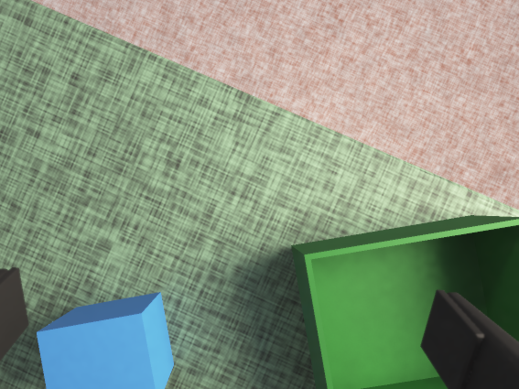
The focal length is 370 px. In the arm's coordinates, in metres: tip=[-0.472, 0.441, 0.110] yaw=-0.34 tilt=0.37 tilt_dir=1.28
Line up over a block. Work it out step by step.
Block: at (106, 357)
Spot straight below the gripper: (231, 249)
Gap right in the picture ~ -0.055 m
Gap up in the picture ~ -0.047 m
Picture right, in the arm's axes = (cos(yaw), sin(yaw)) = (cos(-0.34), sin(-0.34)) = (0.943, -0.333)
Picture up, in the arm's axes = (-sin(yaw), cos(yaw)) = (0.333, 0.943)
Move = gap right * picture right + gap up * picture up = -0.055 * (0.943, -0.333) + (-0.047) * (0.333, 0.943) = (-0.068, -0.026) m
New position = tip + move = (-0.472, 0.441) + (-0.068, -0.026) = (-0.540, 0.415) m
Length of the move = sqrt((-0.068)**2 + (-0.026)**2) = 0.073 m
Lined up before the move (within 0.02 m)? 0.073 >= 0.02, so no
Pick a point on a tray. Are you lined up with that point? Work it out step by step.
Tray: at (395, 311)
Spot straight below the gripper: (231, 249)
Gap right in the picture ~ 0.093 m
Gap up in the picture ~ -0.030 m
Picture right, in the arm's axes = (cos(yaw), sin(yaw)) = (cos(-0.34), sin(-0.34)) = (0.943, -0.333)
Picture up, in the arm's axes = (-sin(yaw), cos(yaw)) = (0.333, 0.943)
Move = gap right * picture right + gap up * picture up = 0.093 * (0.943, -0.333) + (-0.030) * (0.333, 0.943) = (0.078, -0.059) m
New position = tip + move = (-0.472, 0.441) + (0.078, -0.059) = (-0.394, 0.382) m
Length of the move = sqrt(0.078**2 + (-0.059)**2) = 0.098 m
Lined up (within 0.02 m)? 0.098 >= 0.02, so no
